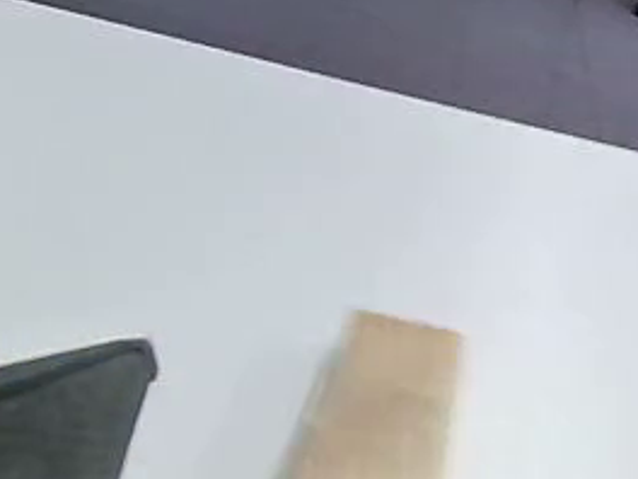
<question>how far is it point <460, 136> to point <399, 337>
Answer in centimetres. Roughly is fine.</question>
<answer>18</answer>
<question>the depth at point <334, 477>, in centimetres? Roughly is fine.</question>
<answer>17</answer>
<question>Of the two, point <390, 472> and point <436, 344>, which is closest to the camera?</question>
<answer>point <390, 472></answer>
<question>How far does point <460, 136> lie from the point of view of this shot, in centimetres? Roughly is fine.</question>
<answer>37</answer>
<question>What's the range from the camera to point <399, 337>, in centimetres? Roughly is fine.</question>
<answer>21</answer>
<question>I'd like to know the distance between point <334, 477> and point <22, 381>. Answer in centimetres. Roughly is fine.</question>
<answer>11</answer>
